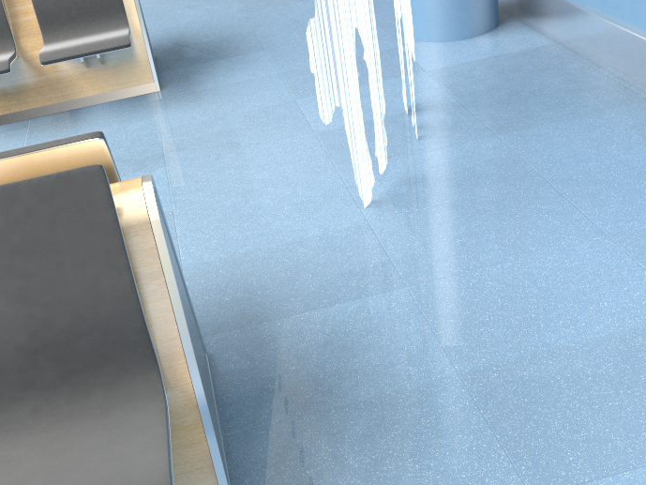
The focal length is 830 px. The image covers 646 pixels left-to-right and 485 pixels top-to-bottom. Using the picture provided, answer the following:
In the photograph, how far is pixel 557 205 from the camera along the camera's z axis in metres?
3.15

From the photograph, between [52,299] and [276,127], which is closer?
[52,299]

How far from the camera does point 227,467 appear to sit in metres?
2.18

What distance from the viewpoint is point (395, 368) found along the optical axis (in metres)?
2.46

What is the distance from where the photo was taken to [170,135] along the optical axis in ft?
14.2

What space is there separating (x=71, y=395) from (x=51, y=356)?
11cm

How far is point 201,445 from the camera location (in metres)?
1.99

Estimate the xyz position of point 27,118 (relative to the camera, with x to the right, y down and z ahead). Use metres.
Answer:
(-1.72, -0.72, 4.86)

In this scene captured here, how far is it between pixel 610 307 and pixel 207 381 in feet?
4.11

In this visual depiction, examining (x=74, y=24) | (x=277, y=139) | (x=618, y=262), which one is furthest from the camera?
(x=74, y=24)

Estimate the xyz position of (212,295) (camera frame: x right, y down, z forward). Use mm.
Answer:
(-394, 187, 2952)

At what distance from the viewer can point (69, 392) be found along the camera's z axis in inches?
74.1

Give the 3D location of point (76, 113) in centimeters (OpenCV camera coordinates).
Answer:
(-143, -75, 484)

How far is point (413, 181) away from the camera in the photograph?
3489 millimetres

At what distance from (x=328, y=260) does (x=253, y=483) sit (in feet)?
3.55

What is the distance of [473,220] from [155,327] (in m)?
1.57

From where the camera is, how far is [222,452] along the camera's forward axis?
2.20 m

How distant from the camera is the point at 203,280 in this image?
304 cm

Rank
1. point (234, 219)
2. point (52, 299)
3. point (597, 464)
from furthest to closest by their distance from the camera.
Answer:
point (234, 219), point (597, 464), point (52, 299)

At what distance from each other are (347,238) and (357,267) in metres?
0.22

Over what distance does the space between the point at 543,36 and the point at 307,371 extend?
3076 millimetres

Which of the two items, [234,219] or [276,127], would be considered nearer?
[234,219]
